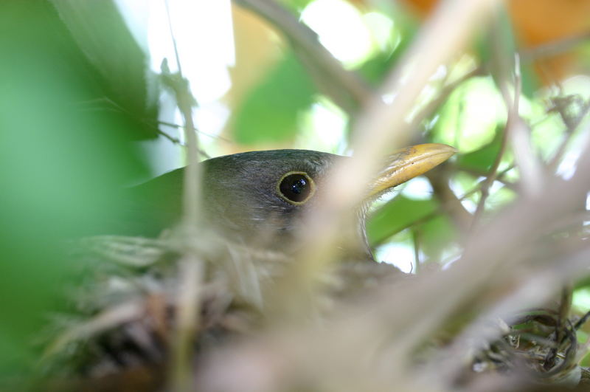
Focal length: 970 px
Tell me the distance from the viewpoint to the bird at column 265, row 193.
approximately 31.9 cm
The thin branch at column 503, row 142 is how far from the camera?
approximately 27.4 cm
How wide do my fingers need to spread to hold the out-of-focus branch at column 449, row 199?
approximately 0.6 cm
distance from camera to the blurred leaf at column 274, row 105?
approximately 33.1 cm
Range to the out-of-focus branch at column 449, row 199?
approximately 31.9 cm
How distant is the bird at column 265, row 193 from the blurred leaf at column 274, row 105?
approximately 3.2 cm
